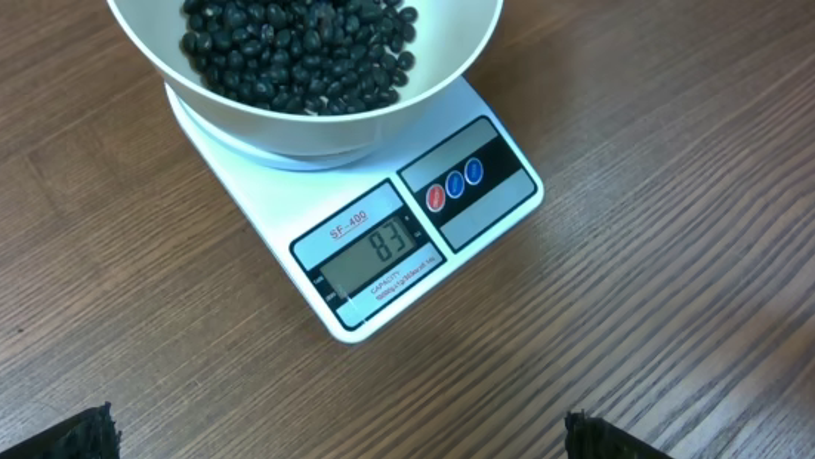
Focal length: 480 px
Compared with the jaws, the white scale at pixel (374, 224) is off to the right.
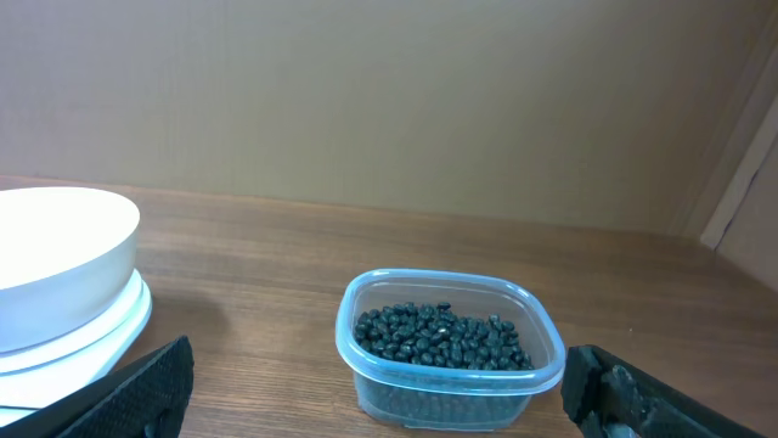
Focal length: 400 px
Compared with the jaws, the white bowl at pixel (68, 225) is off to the left.
